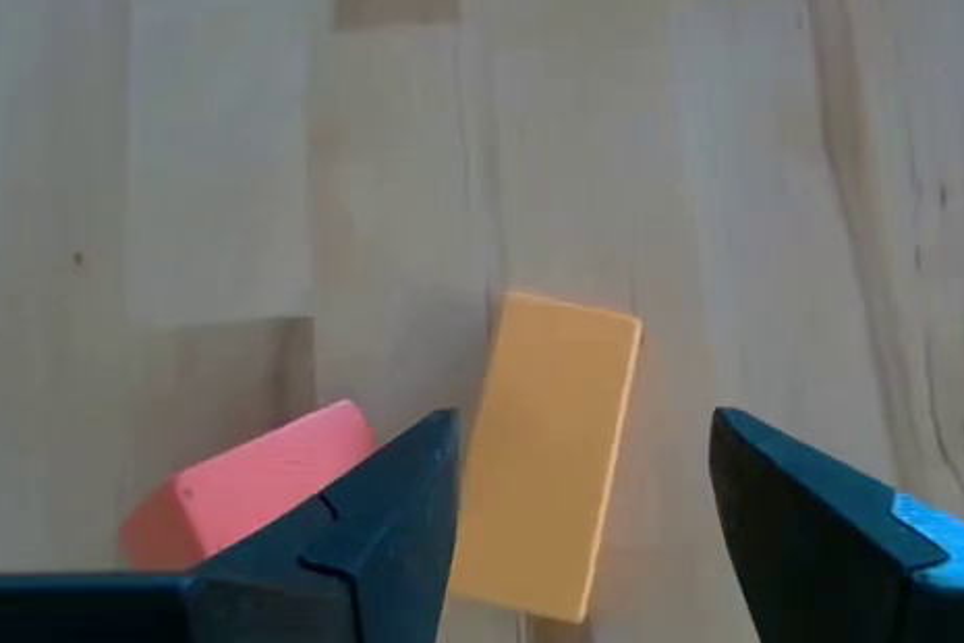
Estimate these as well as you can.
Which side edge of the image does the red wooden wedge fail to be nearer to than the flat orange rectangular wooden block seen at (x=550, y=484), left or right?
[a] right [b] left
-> [a]
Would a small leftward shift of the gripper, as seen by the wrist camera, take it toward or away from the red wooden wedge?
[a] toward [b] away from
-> [a]
